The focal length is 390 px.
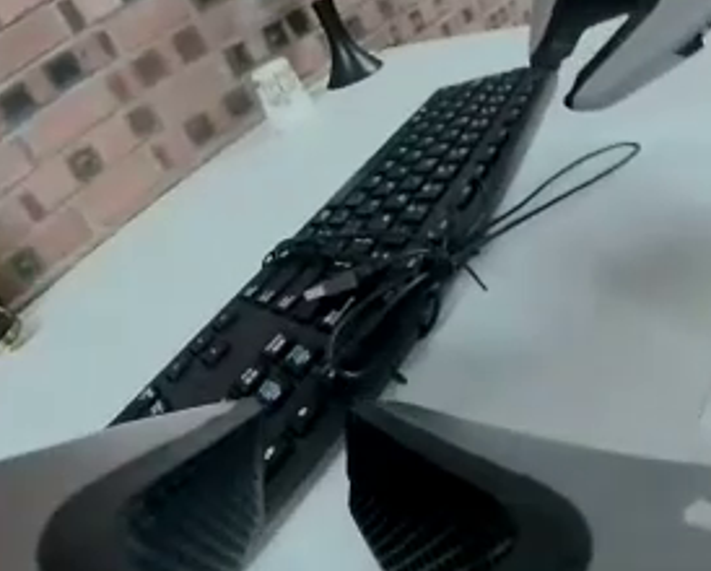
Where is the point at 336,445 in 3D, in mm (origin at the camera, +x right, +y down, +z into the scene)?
(-7, 71, 172)

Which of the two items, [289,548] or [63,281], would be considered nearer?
[289,548]

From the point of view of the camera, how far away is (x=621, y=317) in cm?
15.9

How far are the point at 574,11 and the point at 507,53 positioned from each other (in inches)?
10.28

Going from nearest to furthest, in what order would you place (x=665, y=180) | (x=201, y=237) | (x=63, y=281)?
1. (x=665, y=180)
2. (x=201, y=237)
3. (x=63, y=281)

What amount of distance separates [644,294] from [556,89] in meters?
0.23

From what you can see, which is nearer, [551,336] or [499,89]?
[551,336]

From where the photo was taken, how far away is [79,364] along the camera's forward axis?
29.4 cm

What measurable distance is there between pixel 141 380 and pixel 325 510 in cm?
16.8

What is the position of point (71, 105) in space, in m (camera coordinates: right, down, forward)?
(-0.376, -0.230, 0.401)

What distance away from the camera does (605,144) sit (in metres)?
0.23

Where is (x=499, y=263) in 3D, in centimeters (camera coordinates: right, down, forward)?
(7.7, -1.0, 20.7)

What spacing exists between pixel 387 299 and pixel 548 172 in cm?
14.7

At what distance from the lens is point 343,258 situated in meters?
0.22

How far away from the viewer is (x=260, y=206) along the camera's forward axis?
0.37 metres

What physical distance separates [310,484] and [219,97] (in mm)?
561

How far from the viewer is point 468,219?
210 mm

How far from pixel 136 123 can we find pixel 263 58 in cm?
23.7

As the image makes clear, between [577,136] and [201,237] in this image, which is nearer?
[577,136]

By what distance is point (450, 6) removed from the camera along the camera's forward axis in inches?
31.60

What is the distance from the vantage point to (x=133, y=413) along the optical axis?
198mm

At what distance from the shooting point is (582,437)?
5.35 inches

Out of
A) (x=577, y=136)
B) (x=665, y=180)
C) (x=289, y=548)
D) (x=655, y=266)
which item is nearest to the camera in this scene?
(x=289, y=548)
